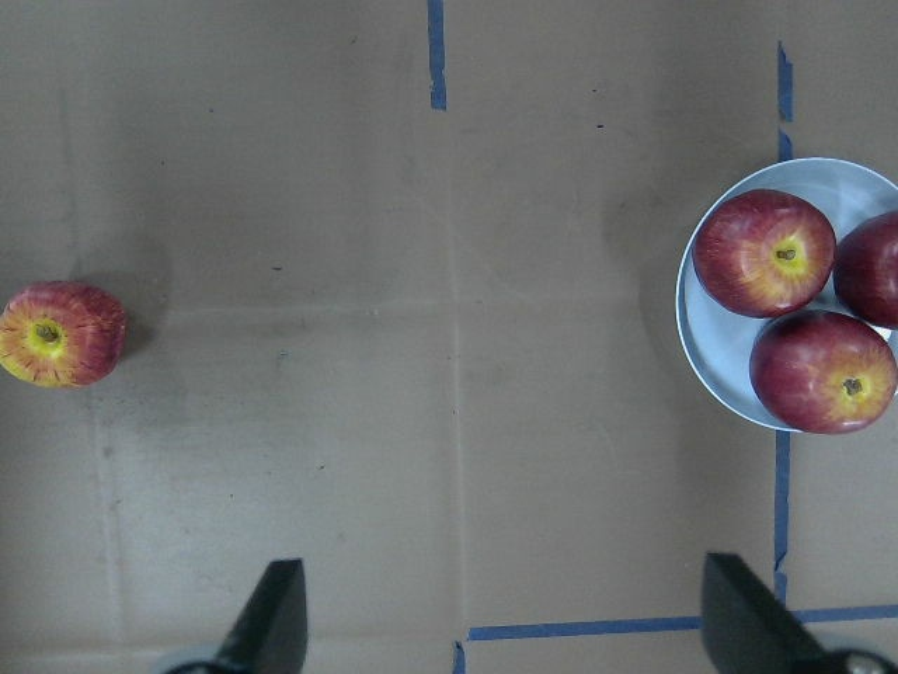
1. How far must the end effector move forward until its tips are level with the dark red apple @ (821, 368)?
That'd be 22.9 centimetres.
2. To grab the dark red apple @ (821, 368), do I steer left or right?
right
